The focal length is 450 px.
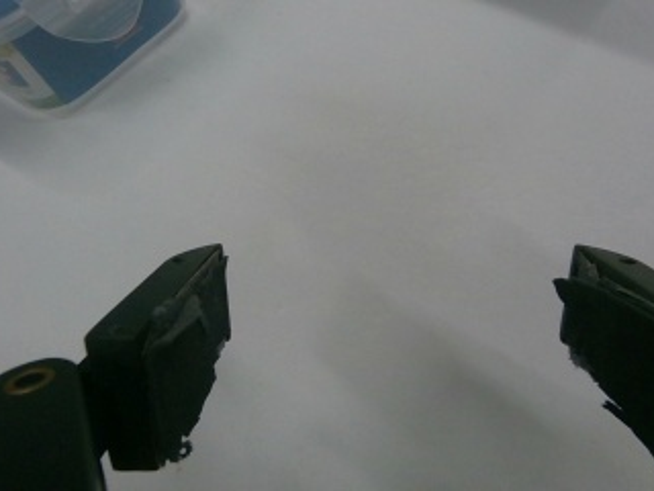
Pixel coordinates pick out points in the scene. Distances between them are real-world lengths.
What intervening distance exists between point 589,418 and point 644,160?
0.099 metres

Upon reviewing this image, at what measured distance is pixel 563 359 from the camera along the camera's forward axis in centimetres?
13.4

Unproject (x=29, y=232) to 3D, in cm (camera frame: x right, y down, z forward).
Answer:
(-10.5, -0.5, 16.4)

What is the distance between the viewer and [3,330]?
5.87 inches

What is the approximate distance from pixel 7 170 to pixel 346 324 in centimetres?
14.2

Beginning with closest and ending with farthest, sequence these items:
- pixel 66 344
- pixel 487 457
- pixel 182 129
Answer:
1. pixel 487 457
2. pixel 66 344
3. pixel 182 129

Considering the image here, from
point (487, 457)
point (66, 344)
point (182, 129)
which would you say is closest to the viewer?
point (487, 457)

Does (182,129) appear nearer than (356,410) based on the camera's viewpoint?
No

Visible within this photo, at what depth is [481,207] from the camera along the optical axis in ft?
0.514

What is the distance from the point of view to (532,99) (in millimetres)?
174

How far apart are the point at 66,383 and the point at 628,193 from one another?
17.6cm

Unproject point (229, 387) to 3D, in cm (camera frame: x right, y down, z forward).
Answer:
(-2.9, 4.3, 13.7)

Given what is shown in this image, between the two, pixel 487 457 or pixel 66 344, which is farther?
pixel 66 344

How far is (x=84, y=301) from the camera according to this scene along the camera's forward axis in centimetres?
15.1

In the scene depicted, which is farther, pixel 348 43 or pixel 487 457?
pixel 348 43

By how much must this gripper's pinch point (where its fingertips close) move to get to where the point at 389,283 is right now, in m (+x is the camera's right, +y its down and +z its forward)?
(0.004, 0.006, 0.036)

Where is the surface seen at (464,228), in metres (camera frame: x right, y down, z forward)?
(0.049, -0.006, 0.154)

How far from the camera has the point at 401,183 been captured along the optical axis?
16.3 cm

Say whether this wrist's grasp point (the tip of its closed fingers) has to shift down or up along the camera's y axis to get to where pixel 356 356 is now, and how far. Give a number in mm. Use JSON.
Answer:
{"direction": "down", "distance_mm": 28}

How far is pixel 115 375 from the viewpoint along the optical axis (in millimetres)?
66

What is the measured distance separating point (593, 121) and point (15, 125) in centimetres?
23.0

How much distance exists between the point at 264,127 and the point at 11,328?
11.0cm

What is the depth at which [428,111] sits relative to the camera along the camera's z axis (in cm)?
17.5

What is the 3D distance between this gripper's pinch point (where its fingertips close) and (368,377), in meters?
0.042

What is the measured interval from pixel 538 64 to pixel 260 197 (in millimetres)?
129

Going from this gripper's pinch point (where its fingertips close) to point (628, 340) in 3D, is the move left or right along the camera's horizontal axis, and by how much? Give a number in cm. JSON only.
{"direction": "right", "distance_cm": 3.5}

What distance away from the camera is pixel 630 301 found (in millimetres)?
72
